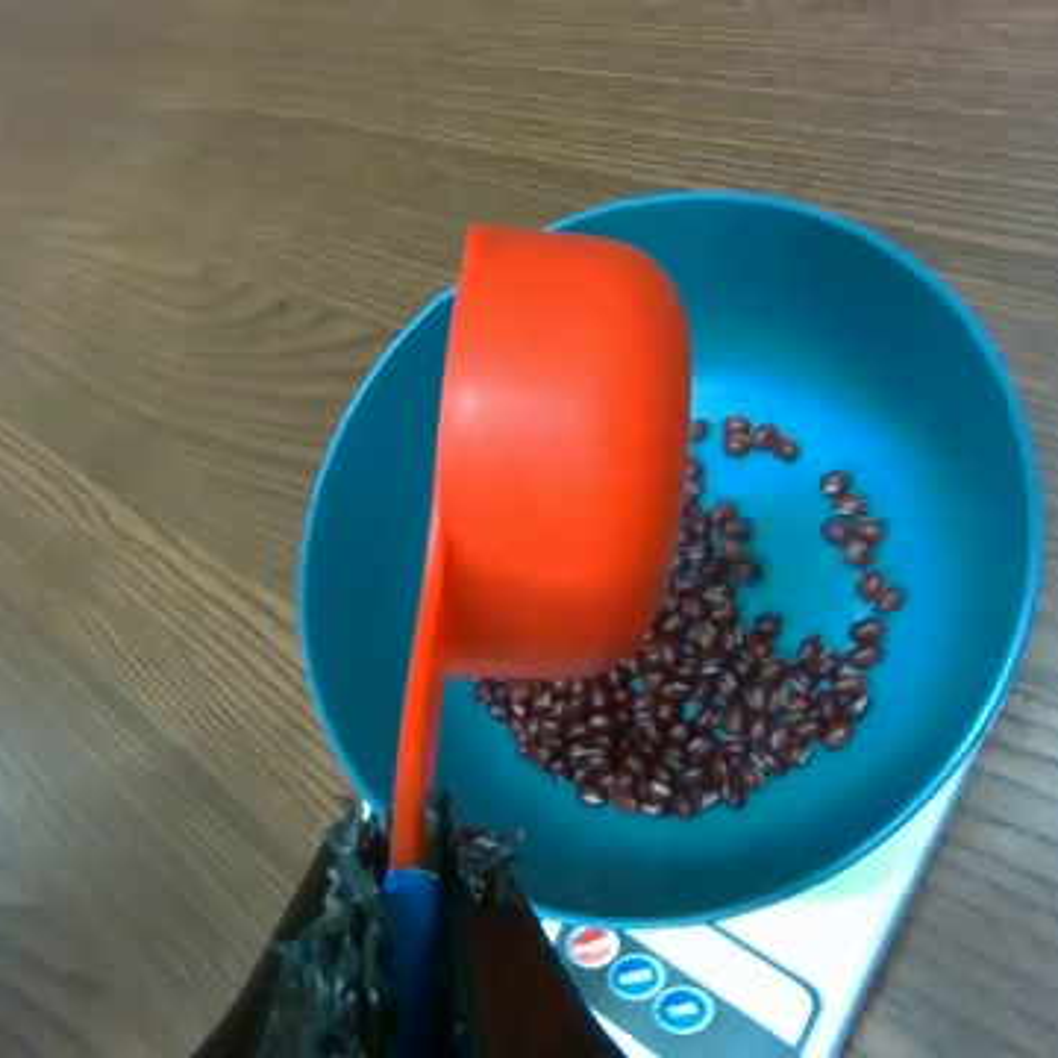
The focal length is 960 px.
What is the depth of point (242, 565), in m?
0.40
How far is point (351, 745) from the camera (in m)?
0.23
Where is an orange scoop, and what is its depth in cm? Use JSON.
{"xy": [565, 442], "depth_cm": 11.2}
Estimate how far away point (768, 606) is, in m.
0.25
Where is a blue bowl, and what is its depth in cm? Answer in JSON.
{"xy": [962, 412], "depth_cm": 19.9}
